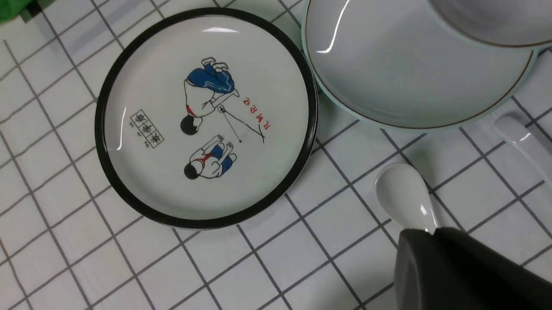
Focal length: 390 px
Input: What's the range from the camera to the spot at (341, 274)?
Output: 30.1 cm.
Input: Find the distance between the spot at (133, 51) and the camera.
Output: 33.5 cm.
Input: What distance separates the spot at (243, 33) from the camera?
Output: 33.0 cm.
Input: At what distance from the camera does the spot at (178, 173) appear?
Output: 32.8 cm.
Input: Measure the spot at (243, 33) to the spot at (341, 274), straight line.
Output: 21.3 cm.
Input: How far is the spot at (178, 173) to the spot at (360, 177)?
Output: 15.0 cm.
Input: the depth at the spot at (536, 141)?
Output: 28.3 cm.
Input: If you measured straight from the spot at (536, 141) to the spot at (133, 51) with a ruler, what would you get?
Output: 32.5 cm.
